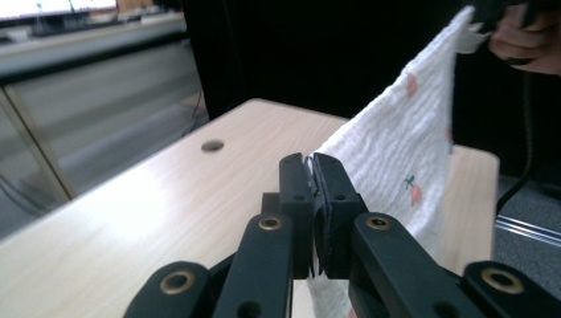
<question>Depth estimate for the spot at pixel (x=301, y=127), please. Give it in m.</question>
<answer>About 0.672 meters.</answer>
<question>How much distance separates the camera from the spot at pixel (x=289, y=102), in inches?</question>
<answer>About 55.7 inches.</answer>
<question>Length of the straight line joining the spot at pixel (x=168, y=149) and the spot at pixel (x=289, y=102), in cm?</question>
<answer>About 88.6 centimeters.</answer>
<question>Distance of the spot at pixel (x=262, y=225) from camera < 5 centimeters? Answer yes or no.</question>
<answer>No.</answer>
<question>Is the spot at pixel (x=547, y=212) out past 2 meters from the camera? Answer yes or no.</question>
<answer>No.</answer>
